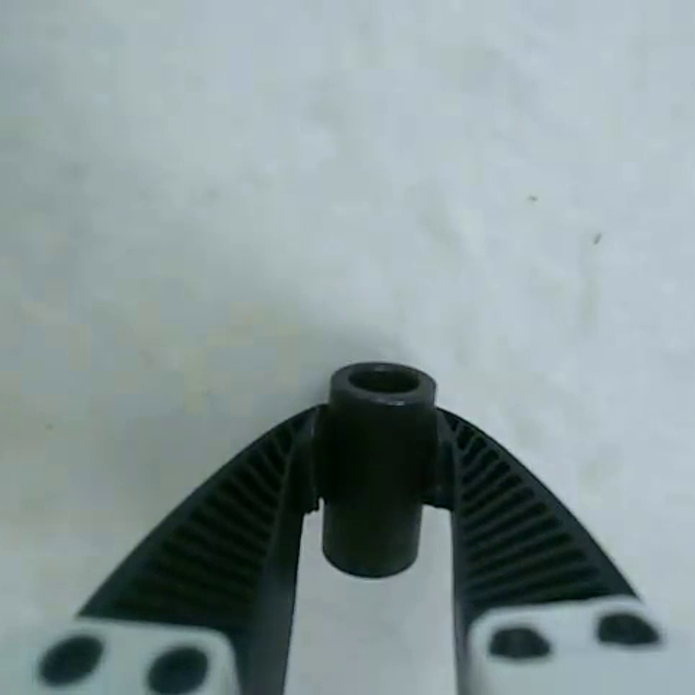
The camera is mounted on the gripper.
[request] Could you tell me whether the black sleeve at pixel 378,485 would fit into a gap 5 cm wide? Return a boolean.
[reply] true
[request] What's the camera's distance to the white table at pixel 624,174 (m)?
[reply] around 0.12 m
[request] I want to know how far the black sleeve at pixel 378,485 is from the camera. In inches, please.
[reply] around 5 in
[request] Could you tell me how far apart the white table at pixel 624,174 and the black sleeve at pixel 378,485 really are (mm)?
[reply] around 73 mm
